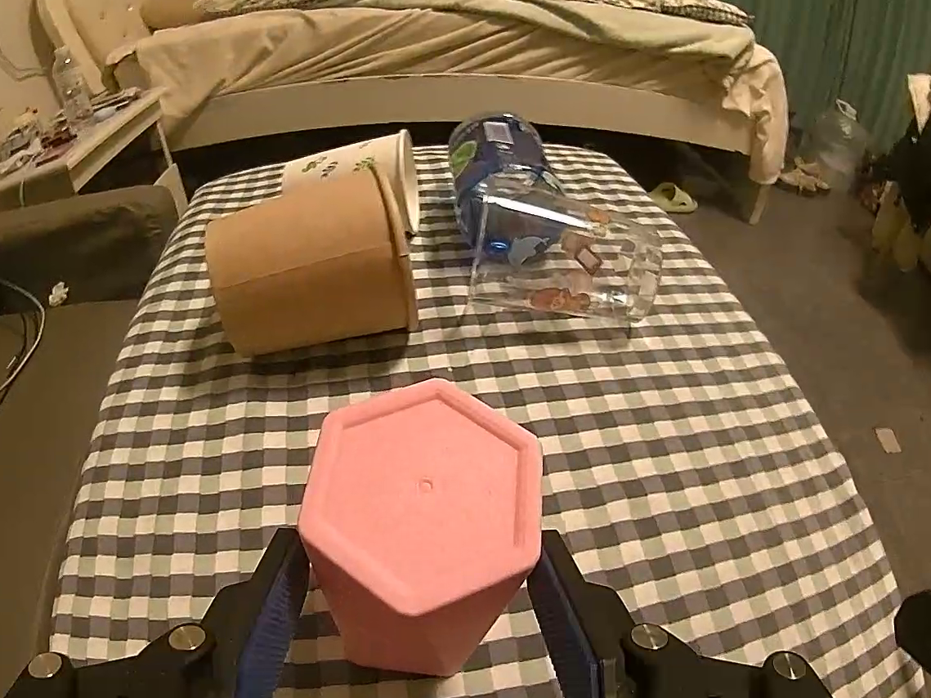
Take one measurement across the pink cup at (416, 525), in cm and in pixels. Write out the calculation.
Real size ≈ 4.6 cm
Edge pixels: (300, 509), (540, 542)
Size in pixels = √((540 − 300)² + (542 − 509)²) = 242 px
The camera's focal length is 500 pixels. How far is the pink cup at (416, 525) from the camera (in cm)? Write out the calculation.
Distance from the camera = focal length × real size / size in pixels = 500 × 4.6 / 242 = 9.5 cm
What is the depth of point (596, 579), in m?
0.178
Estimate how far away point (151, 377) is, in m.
0.247
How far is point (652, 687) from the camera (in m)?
0.062
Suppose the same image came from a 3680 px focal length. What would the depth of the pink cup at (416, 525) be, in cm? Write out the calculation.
Distance from the camera = focal length × real size / size in pixels = 3680 × 4.6 / 242 = 70.0 cm
